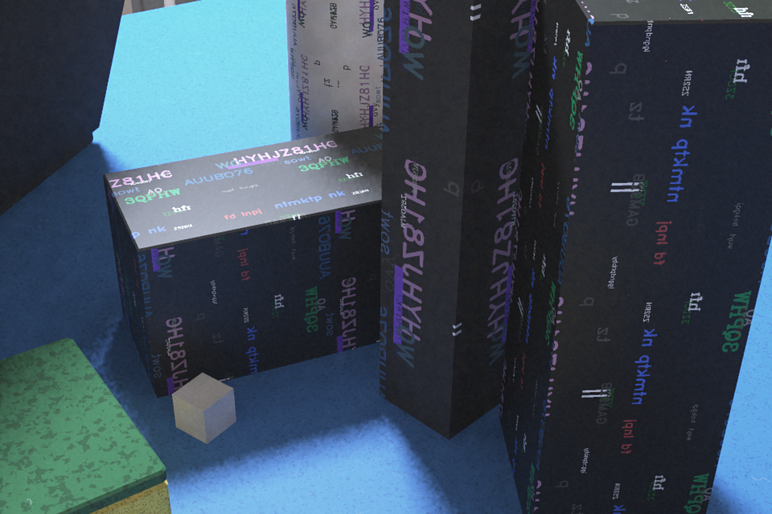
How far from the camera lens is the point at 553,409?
363 mm

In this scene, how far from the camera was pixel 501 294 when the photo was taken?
0.43m

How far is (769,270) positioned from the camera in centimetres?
55.5

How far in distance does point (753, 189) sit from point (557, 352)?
0.257 feet

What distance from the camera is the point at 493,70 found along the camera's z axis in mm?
367

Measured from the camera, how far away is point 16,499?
0.37 m

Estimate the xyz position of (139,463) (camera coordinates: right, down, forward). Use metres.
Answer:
(-0.087, 0.073, 0.385)

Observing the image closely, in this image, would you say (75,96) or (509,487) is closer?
(509,487)

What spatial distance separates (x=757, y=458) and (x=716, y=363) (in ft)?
0.33

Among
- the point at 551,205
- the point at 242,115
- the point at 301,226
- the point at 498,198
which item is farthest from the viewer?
the point at 242,115

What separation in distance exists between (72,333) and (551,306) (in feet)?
0.82

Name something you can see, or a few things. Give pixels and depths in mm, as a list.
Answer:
- box (250,256): 446 mm

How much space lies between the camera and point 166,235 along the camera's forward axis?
0.43 meters

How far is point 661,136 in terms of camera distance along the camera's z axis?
1.019 ft

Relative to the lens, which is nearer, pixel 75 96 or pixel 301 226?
pixel 301 226

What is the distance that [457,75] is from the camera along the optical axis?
36.2 cm

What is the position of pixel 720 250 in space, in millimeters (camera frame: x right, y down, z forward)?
(102, -2, 333)

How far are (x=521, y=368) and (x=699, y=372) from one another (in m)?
0.07
